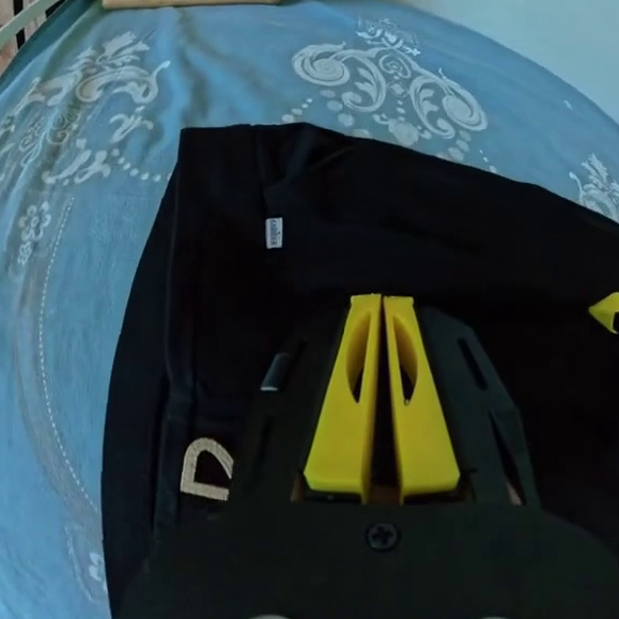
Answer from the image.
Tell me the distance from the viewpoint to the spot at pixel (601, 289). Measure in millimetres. about 347 mm
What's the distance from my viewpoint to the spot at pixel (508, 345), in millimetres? about 304 mm
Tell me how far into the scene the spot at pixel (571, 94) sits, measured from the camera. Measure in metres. about 0.561 m
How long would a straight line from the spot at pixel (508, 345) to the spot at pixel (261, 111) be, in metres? about 0.456 m
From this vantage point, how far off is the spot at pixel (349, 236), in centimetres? about 32.2 cm
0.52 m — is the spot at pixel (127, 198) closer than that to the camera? yes
